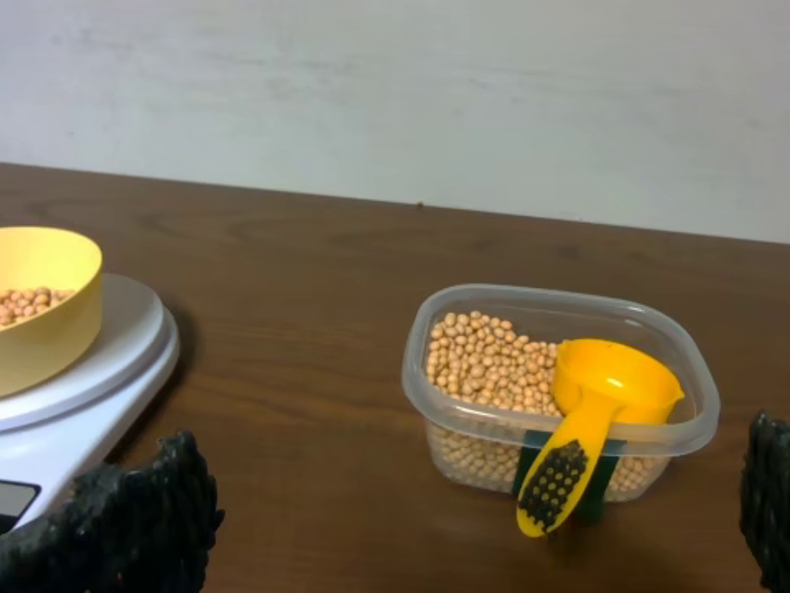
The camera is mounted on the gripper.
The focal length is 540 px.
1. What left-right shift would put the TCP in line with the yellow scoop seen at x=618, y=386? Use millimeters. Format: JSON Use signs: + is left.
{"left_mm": -80}
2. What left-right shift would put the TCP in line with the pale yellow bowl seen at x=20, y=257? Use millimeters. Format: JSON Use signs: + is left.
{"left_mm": 268}
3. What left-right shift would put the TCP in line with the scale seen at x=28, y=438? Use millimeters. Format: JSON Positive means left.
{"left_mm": 218}
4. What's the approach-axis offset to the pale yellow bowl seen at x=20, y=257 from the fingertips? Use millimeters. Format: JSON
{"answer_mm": 225}
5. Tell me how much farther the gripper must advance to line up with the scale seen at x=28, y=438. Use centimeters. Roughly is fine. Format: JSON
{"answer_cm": 14}
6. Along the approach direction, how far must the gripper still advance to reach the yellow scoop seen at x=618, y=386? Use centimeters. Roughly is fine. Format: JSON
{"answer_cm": 16}
